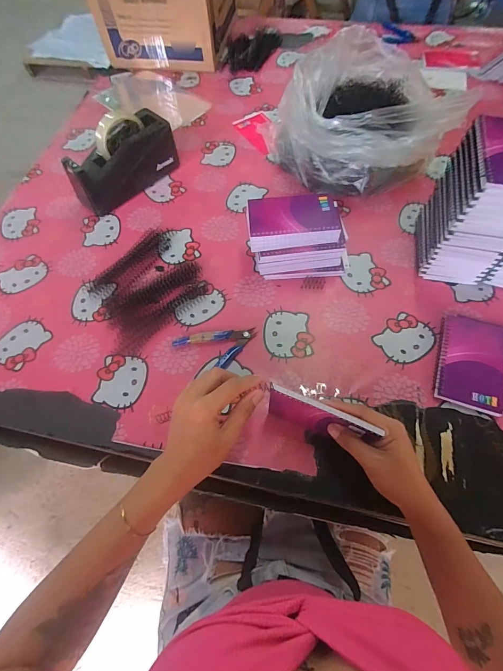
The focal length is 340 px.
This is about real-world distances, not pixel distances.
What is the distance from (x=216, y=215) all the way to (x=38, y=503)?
1.262 meters

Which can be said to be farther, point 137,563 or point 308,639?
point 137,563

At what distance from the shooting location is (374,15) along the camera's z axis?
104.7 centimetres

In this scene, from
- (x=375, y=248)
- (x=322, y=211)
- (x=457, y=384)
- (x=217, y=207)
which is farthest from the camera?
(x=217, y=207)

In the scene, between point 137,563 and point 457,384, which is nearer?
point 457,384

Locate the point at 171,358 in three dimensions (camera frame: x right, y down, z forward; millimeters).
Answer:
(-119, 35, 498)

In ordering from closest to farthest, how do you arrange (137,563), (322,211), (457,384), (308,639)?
(308,639) → (457,384) → (322,211) → (137,563)

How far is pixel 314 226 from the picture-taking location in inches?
19.38

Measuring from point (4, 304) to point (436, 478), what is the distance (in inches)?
27.33

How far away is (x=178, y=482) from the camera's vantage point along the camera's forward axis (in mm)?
340

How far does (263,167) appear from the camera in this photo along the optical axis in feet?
2.254

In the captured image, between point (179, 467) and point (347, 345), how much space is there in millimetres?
293

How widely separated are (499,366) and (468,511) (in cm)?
19.3

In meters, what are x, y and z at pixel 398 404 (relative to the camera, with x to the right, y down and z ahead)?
(0.199, 0.093, 0.454)

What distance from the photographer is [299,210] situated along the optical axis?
507 mm

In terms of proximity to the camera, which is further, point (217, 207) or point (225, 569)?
point (217, 207)

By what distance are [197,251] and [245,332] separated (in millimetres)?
189

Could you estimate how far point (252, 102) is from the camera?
800 millimetres

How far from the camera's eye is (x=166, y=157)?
2.173 feet

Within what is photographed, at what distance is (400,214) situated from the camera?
61.4 cm

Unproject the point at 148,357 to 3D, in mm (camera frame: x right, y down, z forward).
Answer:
(-153, 33, 499)

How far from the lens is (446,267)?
511 millimetres

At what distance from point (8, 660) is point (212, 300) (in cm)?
44.3
